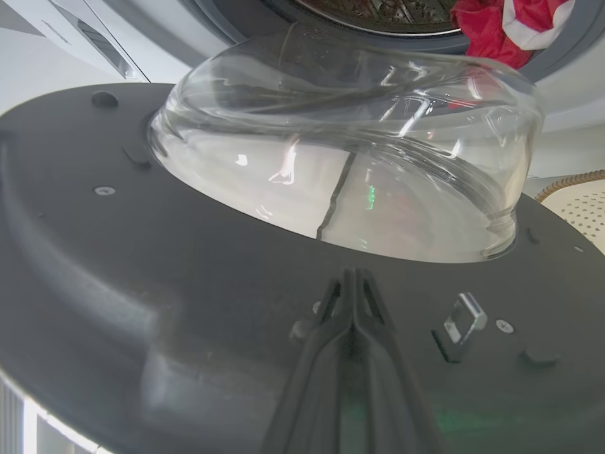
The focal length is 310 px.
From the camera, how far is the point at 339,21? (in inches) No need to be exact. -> Roughly 15 in
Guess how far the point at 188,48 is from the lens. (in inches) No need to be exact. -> Roughly 13 in
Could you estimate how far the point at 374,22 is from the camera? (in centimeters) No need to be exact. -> Roughly 38 cm
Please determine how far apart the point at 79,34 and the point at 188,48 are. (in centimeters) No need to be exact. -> Roughly 12 cm
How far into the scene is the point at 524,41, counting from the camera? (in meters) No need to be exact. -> Roughly 0.22 m
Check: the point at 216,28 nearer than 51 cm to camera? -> Yes
